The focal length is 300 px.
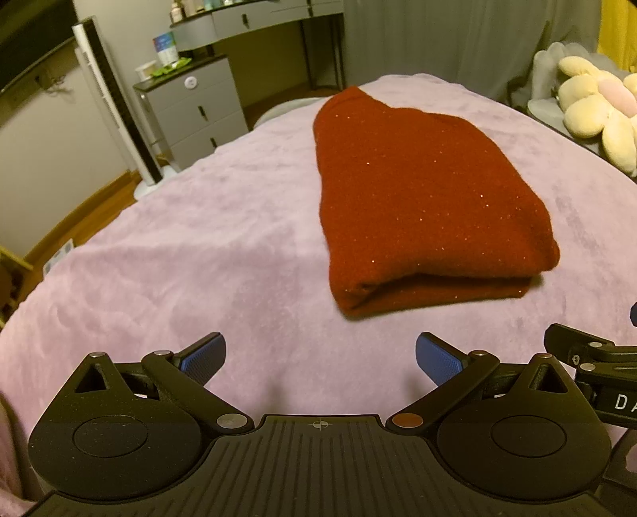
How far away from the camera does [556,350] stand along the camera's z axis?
110 mm

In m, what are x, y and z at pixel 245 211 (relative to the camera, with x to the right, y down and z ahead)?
(-0.091, -0.062, 0.358)

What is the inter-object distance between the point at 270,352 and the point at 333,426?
198mm

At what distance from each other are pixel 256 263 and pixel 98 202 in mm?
1715

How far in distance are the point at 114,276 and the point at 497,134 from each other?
63.6 cm

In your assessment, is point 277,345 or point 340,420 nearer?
point 340,420

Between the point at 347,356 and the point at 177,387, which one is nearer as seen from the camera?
the point at 177,387

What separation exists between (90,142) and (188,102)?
0.701 m

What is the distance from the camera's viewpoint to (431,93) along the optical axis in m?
0.536

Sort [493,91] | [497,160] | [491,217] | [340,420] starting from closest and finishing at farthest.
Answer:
[340,420], [491,217], [497,160], [493,91]

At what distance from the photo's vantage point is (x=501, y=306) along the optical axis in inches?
9.74

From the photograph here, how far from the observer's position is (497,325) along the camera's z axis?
0.236m

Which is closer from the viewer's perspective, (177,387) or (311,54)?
(177,387)

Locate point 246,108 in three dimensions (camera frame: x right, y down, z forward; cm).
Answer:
(-47.3, -100.1, 172.4)

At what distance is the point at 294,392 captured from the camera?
0.743 feet

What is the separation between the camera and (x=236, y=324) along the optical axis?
266 millimetres

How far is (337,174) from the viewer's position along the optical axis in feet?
0.872

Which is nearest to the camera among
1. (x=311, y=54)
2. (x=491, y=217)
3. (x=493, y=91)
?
(x=491, y=217)

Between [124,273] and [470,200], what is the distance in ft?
1.266

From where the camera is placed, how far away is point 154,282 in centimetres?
30.2

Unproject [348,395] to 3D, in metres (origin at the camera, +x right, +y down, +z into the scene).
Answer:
(0.024, 0.106, 0.221)

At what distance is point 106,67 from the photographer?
842 mm

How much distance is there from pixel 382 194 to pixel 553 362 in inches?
7.40
